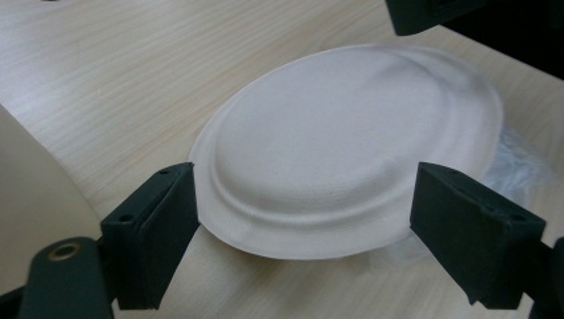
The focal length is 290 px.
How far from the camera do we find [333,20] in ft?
1.002

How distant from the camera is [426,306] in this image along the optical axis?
0.517ft

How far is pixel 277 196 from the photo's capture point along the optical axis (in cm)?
14.7

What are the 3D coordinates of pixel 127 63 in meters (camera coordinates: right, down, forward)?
(-0.134, -0.083, 0.247)

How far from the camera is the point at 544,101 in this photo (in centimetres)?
24.5

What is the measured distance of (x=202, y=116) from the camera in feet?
0.722

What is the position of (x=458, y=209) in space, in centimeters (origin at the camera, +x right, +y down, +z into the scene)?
(4.4, 1.2, 7.2)

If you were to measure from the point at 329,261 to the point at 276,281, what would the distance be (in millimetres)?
33

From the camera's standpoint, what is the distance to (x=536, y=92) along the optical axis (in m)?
0.252

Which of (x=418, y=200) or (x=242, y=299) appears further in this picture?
(x=242, y=299)

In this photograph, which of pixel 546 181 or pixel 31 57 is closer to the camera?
pixel 546 181

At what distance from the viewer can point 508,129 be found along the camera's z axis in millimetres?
224

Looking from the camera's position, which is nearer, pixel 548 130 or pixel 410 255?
pixel 410 255

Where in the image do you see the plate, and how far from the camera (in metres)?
(346, 145), 0.152 metres

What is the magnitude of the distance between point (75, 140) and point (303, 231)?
0.172 m

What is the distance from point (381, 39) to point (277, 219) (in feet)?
0.766

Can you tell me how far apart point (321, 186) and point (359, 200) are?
0.065 ft

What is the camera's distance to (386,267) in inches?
6.60
